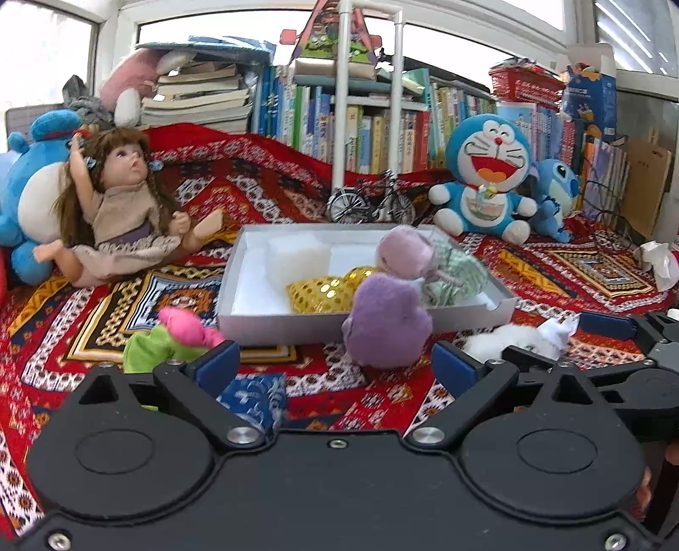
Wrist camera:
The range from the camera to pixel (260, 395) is 7.1 inches.
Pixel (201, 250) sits 16.8 inches from the camera.
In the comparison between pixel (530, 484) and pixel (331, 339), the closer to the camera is pixel (530, 484).
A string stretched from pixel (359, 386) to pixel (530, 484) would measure 8.0 inches.
